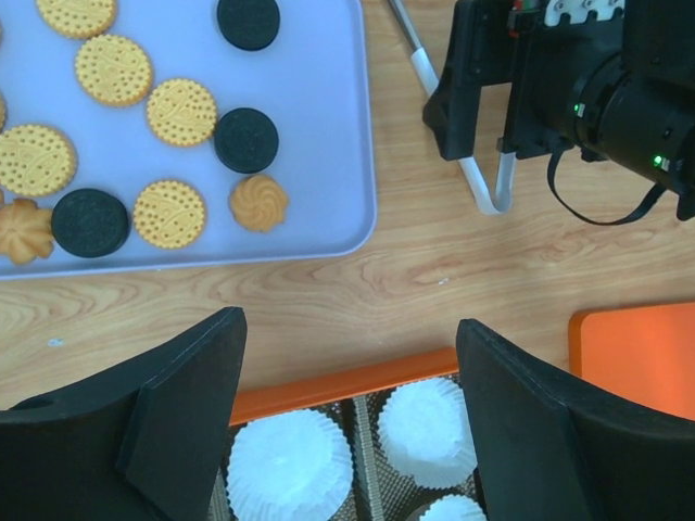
- Compare the golden cookie at (34, 160) and the swirl cookie at (257, 195): which one is farther from the gripper's fingertips?
- the golden cookie
- Judging by the photo, is the lilac tray at (300, 80) more to the left or more to the right than the golden cookie at (34, 160)?
- right
- Vertically in the image, from the lilac tray at (300, 80) to the swirl cookie at (257, 195): up or down?
- down
- Will the fingertips stop short of the lilac tray at (300, 80) if the gripper is pushed forward 200 mm? (Y/N)
- Y
